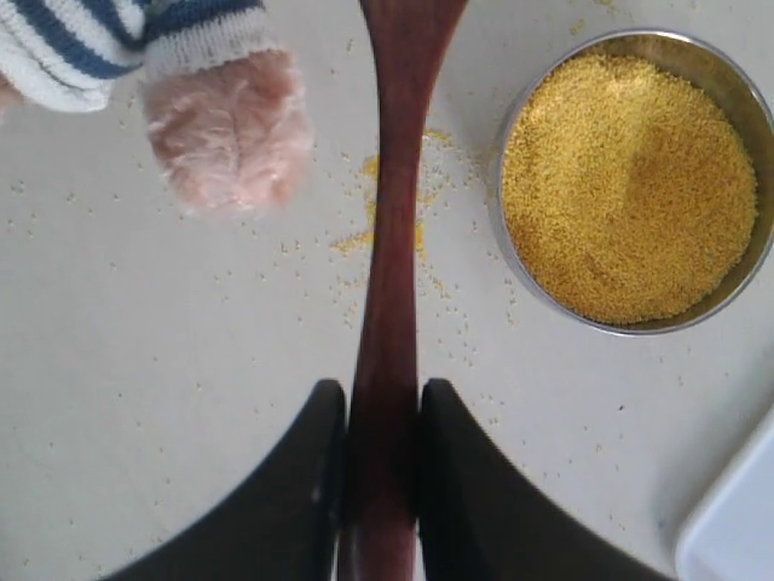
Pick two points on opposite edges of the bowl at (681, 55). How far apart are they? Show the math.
Actual size: about 14.1 cm
Edge pixels: (632, 30), (632, 334)
Size in the image = 334 - 30 = 304 px
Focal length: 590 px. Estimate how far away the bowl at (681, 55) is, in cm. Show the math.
Depth = focal length * actual size / size in the image = 590 * 14.1 / 304 = 27.4 cm
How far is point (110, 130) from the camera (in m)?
0.31
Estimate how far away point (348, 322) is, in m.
0.33
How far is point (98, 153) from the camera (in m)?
0.31
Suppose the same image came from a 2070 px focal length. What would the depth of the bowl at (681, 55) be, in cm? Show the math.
Depth = focal length * actual size / size in the image = 2070 * 14.1 / 304 = 96.0 cm
